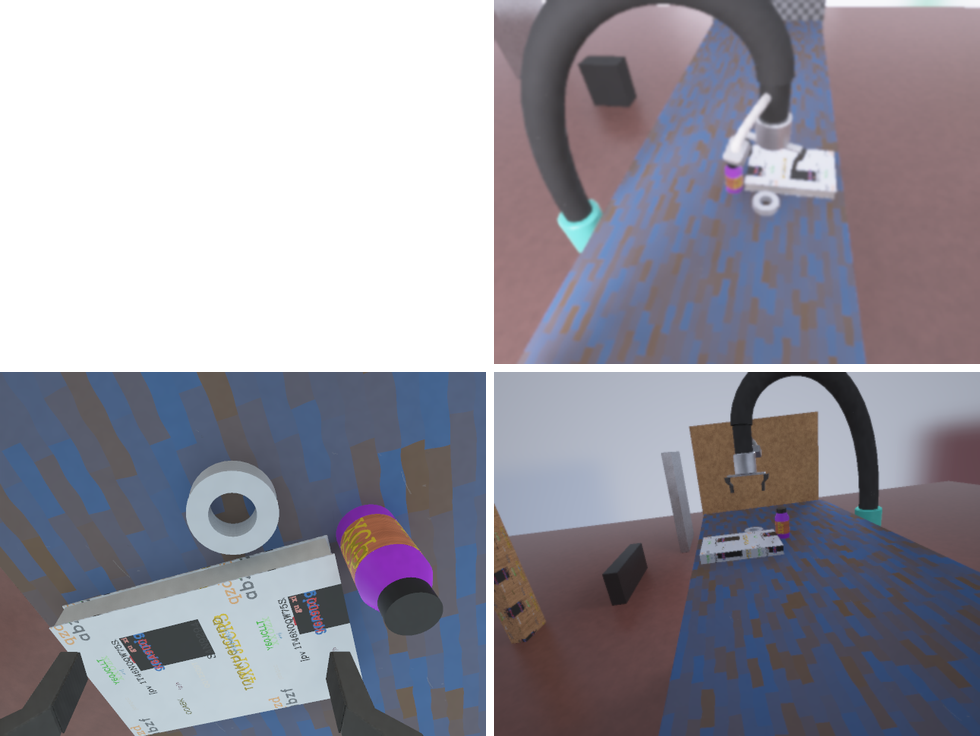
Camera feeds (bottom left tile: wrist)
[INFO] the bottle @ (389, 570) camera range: 0.209 m
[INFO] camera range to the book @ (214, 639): 0.298 m
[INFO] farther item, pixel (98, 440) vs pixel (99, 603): pixel (99, 603)
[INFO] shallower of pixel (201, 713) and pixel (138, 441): pixel (138, 441)
